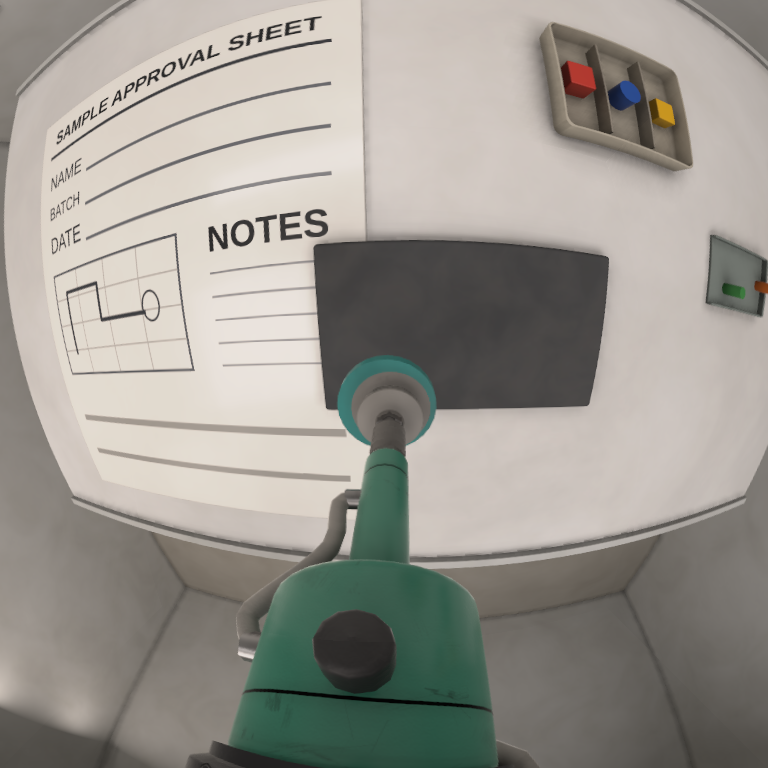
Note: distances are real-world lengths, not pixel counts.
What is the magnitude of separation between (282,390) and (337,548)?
0.284 meters

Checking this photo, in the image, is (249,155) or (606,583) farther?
(606,583)

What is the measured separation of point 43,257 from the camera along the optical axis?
29.6 cm

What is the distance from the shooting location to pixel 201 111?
9.25 inches

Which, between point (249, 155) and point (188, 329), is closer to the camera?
point (249, 155)

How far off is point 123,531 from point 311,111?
2.272 meters

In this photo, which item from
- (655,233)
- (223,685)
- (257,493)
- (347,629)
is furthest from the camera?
(223,685)

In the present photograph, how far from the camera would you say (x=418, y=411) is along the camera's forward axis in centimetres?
16.9

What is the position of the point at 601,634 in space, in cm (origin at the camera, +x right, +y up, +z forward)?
(149.4, -172.1, 143.6)

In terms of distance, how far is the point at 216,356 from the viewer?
0.343 m

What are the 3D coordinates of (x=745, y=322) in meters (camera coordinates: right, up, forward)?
(0.552, 0.094, 0.275)

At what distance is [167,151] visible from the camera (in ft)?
0.827

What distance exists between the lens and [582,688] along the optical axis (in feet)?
3.655

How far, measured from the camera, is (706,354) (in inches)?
11.89

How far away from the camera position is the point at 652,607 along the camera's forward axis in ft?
4.371

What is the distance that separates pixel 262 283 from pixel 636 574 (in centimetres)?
280.8

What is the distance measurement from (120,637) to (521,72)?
2737mm

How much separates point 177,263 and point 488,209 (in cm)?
33.6

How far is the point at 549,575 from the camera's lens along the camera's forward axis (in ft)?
5.232

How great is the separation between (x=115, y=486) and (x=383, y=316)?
23.23 inches

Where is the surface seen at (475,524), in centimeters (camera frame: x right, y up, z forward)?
(12.7, -19.5, 41.7)

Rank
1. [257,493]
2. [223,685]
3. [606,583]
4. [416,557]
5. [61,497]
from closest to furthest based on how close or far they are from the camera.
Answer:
[257,493] → [416,557] → [61,497] → [223,685] → [606,583]

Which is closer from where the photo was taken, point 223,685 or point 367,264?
point 367,264
